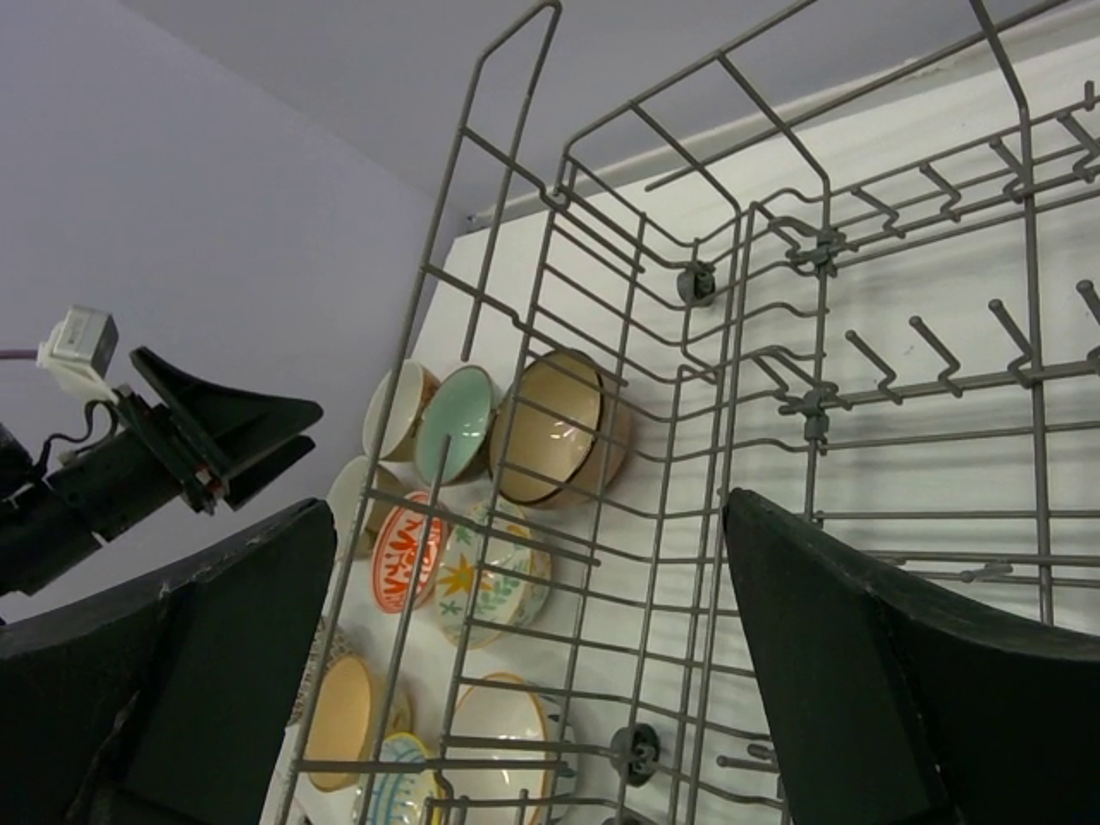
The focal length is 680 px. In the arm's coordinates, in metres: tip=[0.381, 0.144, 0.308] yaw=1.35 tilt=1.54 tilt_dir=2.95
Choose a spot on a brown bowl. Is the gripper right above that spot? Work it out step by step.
Brown bowl: at (547, 446)
Where the gripper would land: (964, 707)
Offset right in the picture ≈ -0.234 m
Offset up in the picture ≈ 0.243 m
Picture right, in the arm's axes = (cos(yaw), sin(yaw)) = (cos(1.35), sin(1.35)) = (0.219, 0.976)
Picture up, in the arm's axes = (-sin(yaw), cos(yaw)) = (-0.976, 0.219)
Move = offset right * picture right + offset up * picture up = -0.234 * (0.219, 0.976) + 0.243 * (-0.976, 0.219) = (-0.288, -0.175) m
New position = tip + move = (0.381, 0.144) + (-0.288, -0.175) = (0.093, -0.031) m
Length of the move = sqrt((-0.288)^2 + (-0.175)^2) = 0.337 m
Lined up (within 0.02 m)? 0.337 >= 0.02, so no
